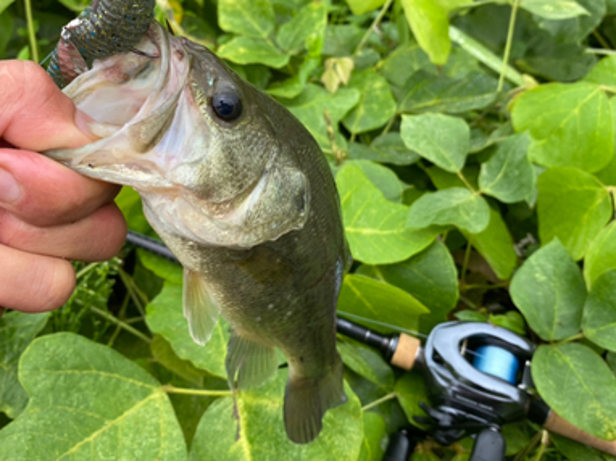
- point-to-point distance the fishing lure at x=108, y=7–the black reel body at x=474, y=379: 30.6 centimetres
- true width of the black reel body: 7.8 centimetres
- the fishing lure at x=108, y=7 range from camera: 31.1 centimetres
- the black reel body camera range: 48.7 centimetres
